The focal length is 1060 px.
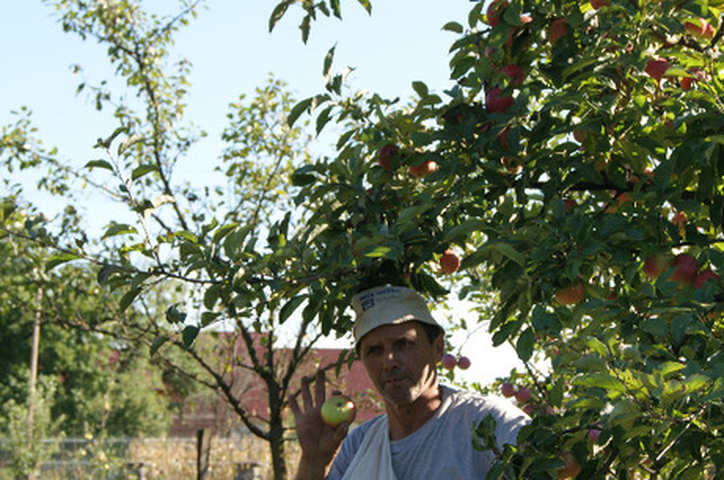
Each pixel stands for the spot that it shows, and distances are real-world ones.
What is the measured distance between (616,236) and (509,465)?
0.54 m

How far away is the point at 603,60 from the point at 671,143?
24 centimetres

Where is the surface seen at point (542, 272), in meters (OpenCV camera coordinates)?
(0.38, 0.07, 2.21)

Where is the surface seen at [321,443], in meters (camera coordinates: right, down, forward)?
(-0.11, 0.56, 2.95)

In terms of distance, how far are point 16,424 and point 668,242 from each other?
19.7 metres

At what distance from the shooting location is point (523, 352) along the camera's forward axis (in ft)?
7.39

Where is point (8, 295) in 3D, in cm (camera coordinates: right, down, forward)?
(-235, 37, 714)

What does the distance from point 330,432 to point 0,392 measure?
103ft

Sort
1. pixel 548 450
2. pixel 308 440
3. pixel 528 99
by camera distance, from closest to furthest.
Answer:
1. pixel 548 450
2. pixel 528 99
3. pixel 308 440

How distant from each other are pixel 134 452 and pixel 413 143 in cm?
1751

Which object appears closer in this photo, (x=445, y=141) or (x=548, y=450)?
(x=548, y=450)

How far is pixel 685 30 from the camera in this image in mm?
2494

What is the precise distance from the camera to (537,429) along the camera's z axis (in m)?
2.09

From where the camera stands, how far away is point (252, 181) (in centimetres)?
647

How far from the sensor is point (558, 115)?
265cm

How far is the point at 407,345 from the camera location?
2.83 metres

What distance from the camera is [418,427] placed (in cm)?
287

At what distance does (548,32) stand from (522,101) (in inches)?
10.2

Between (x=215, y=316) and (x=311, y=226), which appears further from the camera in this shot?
(x=311, y=226)

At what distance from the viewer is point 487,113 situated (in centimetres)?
259

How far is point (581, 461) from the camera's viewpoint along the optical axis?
207cm

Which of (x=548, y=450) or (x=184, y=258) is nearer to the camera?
(x=548, y=450)

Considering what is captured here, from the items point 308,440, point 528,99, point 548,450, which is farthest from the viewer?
point 308,440
